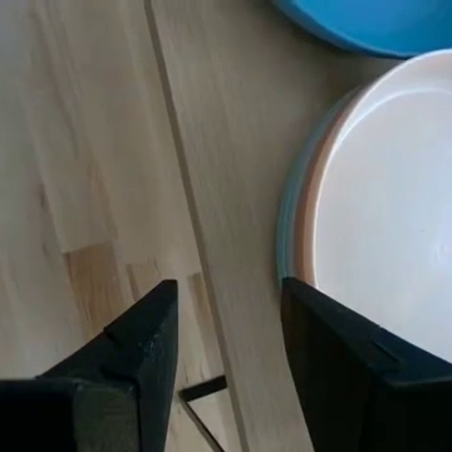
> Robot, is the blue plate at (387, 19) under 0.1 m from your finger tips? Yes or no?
No
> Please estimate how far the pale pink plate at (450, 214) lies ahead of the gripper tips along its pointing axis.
Roughly 4.2 in
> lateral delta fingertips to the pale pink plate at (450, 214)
Right 4.9 in
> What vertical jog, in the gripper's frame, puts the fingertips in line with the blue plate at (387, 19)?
Up 3.3 in
